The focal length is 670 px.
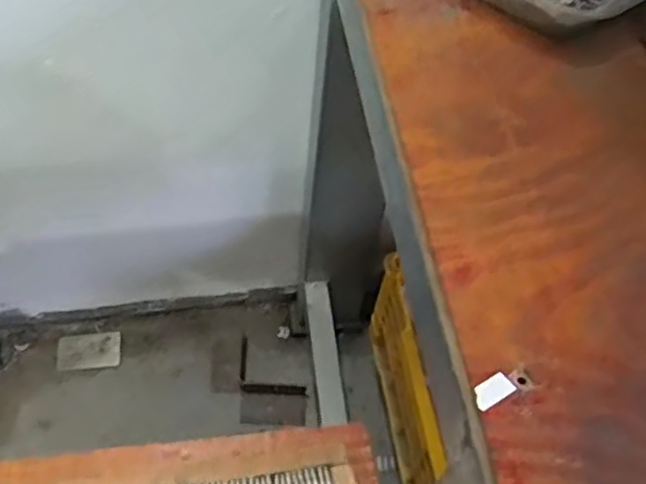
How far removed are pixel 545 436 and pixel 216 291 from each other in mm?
849

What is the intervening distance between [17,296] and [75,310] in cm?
9.7

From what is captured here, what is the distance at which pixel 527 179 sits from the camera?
38.1 cm

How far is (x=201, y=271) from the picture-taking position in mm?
1073

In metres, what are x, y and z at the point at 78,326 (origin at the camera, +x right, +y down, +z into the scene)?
(-0.413, 0.143, 1.109)

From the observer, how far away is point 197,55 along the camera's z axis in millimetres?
689

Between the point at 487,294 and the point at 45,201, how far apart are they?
69.9cm

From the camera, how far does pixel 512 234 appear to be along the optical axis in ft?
1.171

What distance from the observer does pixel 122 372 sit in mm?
1092

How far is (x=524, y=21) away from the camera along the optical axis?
0.452 metres

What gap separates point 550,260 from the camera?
34.9 cm

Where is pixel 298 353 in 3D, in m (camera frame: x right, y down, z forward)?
(-0.043, 0.185, 1.130)

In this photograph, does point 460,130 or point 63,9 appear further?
point 63,9

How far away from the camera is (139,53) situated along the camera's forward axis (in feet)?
2.231

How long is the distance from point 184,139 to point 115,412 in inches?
20.14

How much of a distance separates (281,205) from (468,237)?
0.617 meters

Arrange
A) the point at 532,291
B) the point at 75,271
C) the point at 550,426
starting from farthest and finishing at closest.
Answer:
1. the point at 75,271
2. the point at 532,291
3. the point at 550,426

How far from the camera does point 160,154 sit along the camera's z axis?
79.9 cm

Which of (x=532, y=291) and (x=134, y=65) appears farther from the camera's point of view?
(x=134, y=65)

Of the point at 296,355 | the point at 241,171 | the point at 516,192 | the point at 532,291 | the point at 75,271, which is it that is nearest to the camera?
the point at 532,291

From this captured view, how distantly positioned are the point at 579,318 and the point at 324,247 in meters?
0.810

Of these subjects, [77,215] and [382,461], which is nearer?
[77,215]

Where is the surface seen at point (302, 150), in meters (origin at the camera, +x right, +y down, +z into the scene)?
(-0.026, -0.113, 0.817)
